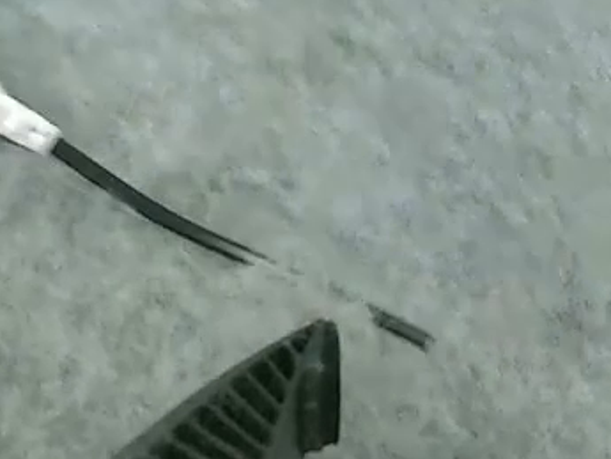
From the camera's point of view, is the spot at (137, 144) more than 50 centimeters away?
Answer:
nope
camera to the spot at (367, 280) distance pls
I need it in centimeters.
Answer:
26.8 centimeters
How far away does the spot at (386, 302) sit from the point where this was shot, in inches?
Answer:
10.6 inches
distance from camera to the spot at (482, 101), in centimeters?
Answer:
32.5 centimeters
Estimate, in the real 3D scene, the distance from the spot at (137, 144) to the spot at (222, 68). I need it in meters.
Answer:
0.043 meters
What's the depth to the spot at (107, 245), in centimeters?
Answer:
23.3 centimeters
